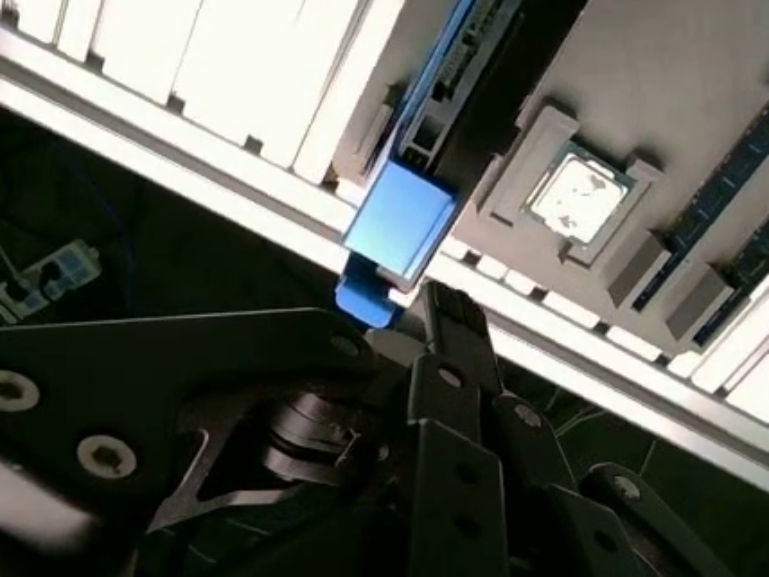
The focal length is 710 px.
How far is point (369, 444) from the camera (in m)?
0.117
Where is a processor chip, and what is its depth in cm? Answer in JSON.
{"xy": [581, 193], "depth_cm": 31.8}
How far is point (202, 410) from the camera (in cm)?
9.5
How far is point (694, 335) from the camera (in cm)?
33.8
